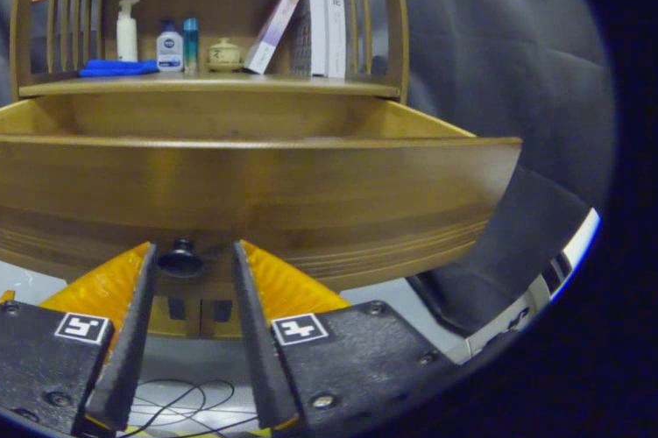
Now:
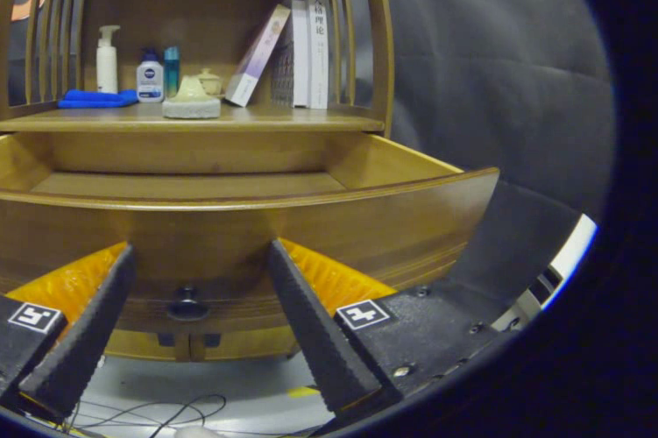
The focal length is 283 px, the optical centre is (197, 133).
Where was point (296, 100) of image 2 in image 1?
[314, 69]
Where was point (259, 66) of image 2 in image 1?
[277, 34]
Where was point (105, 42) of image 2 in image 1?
[125, 14]
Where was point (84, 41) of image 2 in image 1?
[104, 16]
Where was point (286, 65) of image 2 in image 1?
[303, 35]
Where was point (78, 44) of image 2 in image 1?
[98, 19]
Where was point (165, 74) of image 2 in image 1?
[184, 44]
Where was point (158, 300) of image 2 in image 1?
[163, 247]
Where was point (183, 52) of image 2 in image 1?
[202, 23]
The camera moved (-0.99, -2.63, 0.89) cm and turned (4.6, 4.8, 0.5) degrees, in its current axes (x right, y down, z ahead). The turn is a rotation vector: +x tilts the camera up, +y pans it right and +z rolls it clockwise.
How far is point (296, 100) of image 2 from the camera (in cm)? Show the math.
Same point in image 1: (314, 69)
Lens distortion: too large to triangulate
Depth ≈ 50.4 cm
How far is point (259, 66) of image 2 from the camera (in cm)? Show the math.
Same point in image 1: (277, 34)
Lens distortion: too large to triangulate
Depth ≈ 49.5 cm
